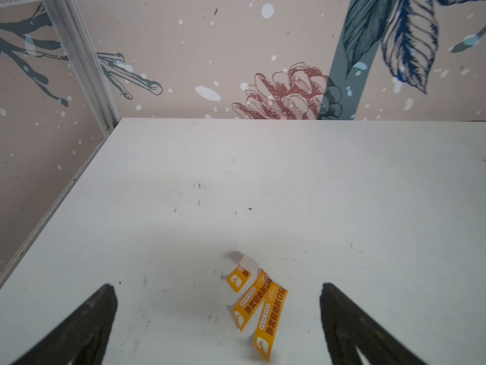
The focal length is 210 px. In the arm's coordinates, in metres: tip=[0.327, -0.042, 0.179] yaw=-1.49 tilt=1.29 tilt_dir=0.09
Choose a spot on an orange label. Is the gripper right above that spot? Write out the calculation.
Orange label: at (249, 304)
Going straight down, the gripper lands at: (220, 360)
Gap right in the image ≈ 0.035 m
Gap up in the image ≈ 0.047 m
Image right, in the arm's axes = (cos(yaw), sin(yaw)) = (cos(-1.49), sin(-1.49)) = (0.081, -0.997)
Image up, in the arm's axes = (-sin(yaw), cos(yaw)) = (0.997, 0.081)
Move = gap right × image right + gap up × image up = 0.035 × (0.081, -0.997) + 0.047 × (0.997, 0.081) = (0.050, -0.031) m
Goal = tip + move = (0.327, -0.042) + (0.050, -0.031) = (0.377, -0.073) m
Length of the move = √(0.050² + (-0.031)²) = 0.059 m
Lined up (within 0.02 m)? 0.059 ≥ 0.02, so no
